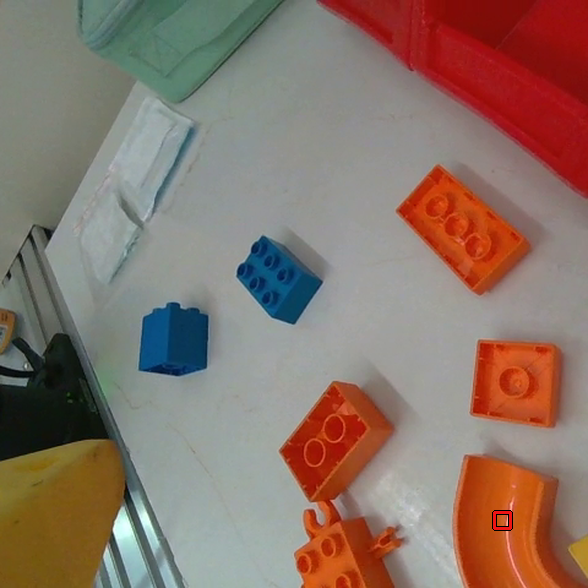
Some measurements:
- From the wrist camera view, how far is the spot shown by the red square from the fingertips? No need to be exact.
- 5 in
